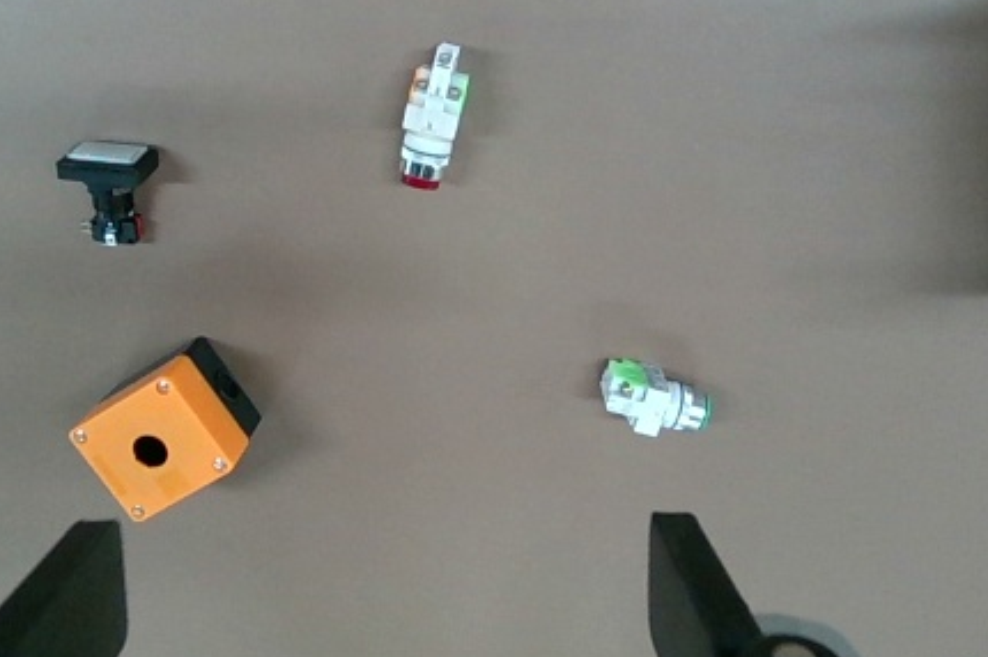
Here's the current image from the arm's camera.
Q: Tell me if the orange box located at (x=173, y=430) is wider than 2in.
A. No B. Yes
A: B.
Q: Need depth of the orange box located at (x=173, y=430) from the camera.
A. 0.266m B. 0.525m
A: B.
